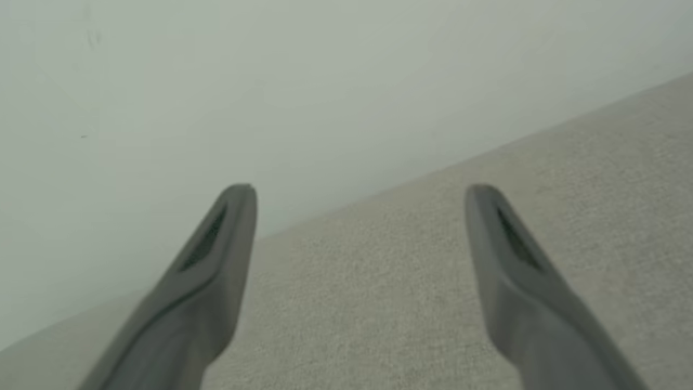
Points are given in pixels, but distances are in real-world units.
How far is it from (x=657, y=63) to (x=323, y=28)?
36.2 cm

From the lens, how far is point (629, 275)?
0.27 metres

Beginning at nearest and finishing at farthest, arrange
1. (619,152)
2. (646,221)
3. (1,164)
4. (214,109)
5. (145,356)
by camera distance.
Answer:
(145,356), (646,221), (619,152), (214,109), (1,164)

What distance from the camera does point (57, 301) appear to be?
86.9 centimetres

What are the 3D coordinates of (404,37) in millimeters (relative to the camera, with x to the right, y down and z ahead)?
(64, -174, 570)

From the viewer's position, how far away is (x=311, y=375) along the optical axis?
1.065ft

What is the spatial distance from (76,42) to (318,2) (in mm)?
305

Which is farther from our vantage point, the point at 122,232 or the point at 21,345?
the point at 122,232

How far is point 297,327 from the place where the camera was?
370mm

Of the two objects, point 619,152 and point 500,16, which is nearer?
point 619,152

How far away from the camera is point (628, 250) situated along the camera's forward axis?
28.0 cm

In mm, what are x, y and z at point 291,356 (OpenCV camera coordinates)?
(-35, 105, 348)

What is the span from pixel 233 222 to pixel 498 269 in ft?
0.15

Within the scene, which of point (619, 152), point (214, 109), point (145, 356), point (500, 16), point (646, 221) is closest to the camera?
point (145, 356)

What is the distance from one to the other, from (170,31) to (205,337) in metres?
0.59

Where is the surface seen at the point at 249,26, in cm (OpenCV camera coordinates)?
(-10.9, -19.1, 58.9)

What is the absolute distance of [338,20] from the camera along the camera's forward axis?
0.57 meters

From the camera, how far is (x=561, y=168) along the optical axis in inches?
14.80

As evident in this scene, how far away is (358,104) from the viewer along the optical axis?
618mm

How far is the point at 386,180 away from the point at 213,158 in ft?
0.74

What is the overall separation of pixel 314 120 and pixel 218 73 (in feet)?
0.42

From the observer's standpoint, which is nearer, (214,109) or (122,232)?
(214,109)

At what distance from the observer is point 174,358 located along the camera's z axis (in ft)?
0.25
